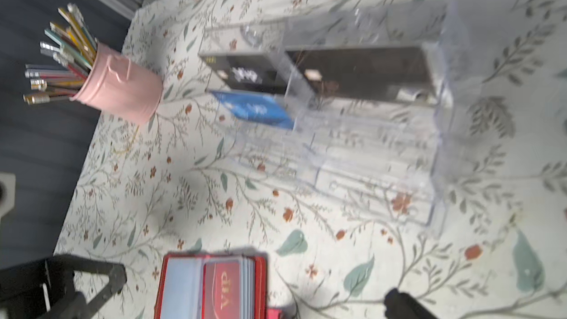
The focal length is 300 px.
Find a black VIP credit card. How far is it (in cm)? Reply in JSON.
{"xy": [386, 75], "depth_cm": 16.6}
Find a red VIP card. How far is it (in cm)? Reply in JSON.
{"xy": [220, 316], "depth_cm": 28.2}
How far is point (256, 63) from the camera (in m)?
0.231
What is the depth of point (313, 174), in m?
0.274
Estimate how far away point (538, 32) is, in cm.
19.5
